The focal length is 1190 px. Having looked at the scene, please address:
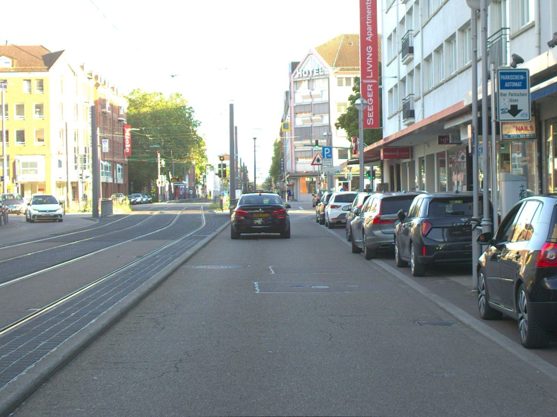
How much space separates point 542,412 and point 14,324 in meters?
6.74

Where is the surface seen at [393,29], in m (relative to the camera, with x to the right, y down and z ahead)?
(6.43, -9.97, 66.51)

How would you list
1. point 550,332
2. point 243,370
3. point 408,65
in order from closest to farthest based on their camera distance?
point 243,370 → point 550,332 → point 408,65

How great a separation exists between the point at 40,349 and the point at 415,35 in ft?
161

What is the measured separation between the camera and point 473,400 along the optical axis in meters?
8.79

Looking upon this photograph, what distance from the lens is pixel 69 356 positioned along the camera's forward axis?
34.8 ft

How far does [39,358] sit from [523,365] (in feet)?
14.0

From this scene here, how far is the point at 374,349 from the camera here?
1158cm

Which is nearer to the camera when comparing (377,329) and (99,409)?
(99,409)

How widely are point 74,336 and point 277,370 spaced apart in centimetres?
270

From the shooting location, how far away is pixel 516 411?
8.32 meters

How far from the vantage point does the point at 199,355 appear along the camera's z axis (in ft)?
36.8

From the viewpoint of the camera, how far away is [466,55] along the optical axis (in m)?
42.7

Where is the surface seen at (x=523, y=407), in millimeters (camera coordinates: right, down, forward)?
(1729, 1399, 8408)

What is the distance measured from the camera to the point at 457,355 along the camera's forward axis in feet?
36.6

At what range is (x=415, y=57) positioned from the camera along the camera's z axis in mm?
56044

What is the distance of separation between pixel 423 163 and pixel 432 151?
465cm

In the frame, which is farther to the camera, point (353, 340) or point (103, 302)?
point (103, 302)

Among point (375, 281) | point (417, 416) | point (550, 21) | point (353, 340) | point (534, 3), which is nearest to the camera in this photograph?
point (417, 416)

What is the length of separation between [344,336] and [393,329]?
0.99 meters

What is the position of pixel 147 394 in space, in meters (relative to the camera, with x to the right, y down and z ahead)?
(-0.99, 1.40, 9.01)

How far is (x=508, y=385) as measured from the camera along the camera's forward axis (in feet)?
30.9

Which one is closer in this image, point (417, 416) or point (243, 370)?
point (417, 416)
